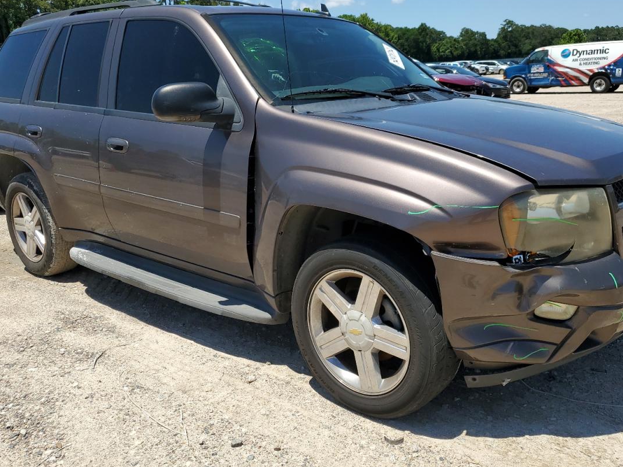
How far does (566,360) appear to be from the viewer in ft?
7.83

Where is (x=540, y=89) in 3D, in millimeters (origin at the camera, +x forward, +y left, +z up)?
(30592, -11734, 7358)

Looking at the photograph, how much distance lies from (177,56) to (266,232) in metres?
1.22

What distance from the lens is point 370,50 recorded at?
12.4ft

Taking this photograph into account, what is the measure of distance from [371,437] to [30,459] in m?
1.46

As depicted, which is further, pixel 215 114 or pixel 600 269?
pixel 215 114

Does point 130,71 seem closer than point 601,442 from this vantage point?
No

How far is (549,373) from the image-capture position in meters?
3.06

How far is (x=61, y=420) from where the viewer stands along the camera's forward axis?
9.44 ft

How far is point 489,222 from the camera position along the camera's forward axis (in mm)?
2202

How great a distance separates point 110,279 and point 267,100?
2.52 meters

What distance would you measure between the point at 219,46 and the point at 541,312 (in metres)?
2.06

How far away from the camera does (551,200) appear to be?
222 centimetres

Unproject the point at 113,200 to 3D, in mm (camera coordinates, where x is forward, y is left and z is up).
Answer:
(3705, 1205, 199)

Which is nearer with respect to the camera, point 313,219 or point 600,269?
point 600,269

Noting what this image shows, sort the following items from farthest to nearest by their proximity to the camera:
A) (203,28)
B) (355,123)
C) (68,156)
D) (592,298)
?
(68,156), (203,28), (355,123), (592,298)

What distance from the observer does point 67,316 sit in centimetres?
412

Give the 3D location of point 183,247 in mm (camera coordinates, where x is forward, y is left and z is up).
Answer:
(3392, 713, -77)

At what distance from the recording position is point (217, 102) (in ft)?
9.69

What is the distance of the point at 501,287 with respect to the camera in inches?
87.5

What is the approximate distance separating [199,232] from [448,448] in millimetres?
1628

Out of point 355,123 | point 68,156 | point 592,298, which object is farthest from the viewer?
point 68,156

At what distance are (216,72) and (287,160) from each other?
2.44 ft
